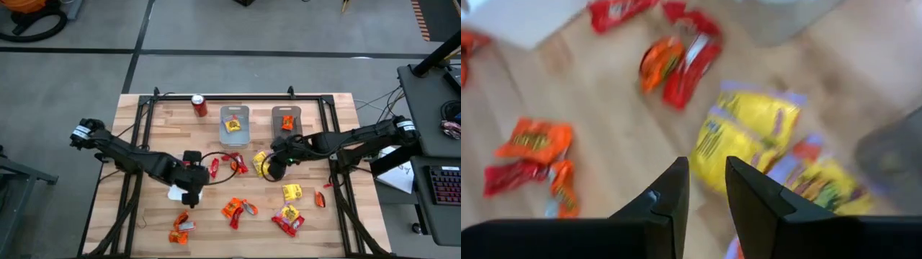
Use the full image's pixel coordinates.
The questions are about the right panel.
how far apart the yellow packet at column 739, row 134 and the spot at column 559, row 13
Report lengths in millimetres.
~265 mm

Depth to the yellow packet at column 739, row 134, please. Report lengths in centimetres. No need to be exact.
~22 cm

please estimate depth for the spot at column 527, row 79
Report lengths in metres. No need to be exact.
~0.31 m

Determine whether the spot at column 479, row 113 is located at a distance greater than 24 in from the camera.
no

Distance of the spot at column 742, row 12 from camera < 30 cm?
yes

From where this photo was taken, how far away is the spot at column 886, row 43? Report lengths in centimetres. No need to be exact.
~23 cm

